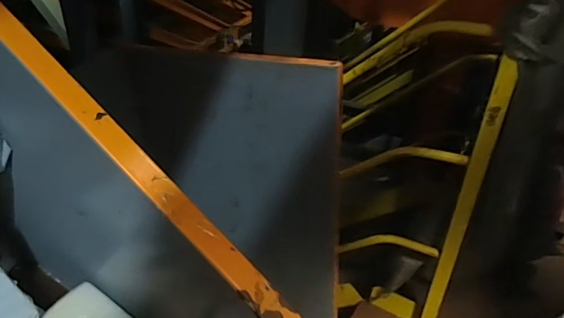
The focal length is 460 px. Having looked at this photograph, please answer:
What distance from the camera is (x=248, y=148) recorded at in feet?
4.54

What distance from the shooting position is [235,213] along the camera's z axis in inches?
60.83

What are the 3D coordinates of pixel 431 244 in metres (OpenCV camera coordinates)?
(0.428, 0.258, 1.467)

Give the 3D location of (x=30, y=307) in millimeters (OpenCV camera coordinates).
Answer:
(-359, 213, 594)

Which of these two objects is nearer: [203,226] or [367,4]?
[203,226]

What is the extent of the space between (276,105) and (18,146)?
0.70m

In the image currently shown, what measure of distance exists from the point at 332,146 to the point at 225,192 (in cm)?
44.4

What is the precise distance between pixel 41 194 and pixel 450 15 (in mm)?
1515

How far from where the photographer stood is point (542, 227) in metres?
1.74

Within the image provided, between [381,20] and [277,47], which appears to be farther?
[381,20]

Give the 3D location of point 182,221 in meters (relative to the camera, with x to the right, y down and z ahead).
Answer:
(-0.102, 0.064, 0.456)

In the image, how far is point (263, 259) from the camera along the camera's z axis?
5.116ft

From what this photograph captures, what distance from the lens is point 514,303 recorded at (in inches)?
69.81

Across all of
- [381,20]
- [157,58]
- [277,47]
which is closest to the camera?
[277,47]

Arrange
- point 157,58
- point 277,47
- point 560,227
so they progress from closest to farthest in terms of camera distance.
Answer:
1. point 277,47
2. point 157,58
3. point 560,227

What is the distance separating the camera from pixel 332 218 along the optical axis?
136.9 cm

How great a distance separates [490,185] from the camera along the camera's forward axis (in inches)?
55.13

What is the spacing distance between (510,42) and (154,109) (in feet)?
3.25

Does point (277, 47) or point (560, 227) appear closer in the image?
point (277, 47)

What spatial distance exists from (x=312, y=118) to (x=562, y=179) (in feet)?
3.40

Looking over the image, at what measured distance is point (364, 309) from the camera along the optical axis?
5.528 feet

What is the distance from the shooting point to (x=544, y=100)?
1536mm

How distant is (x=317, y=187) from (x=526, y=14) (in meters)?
0.61
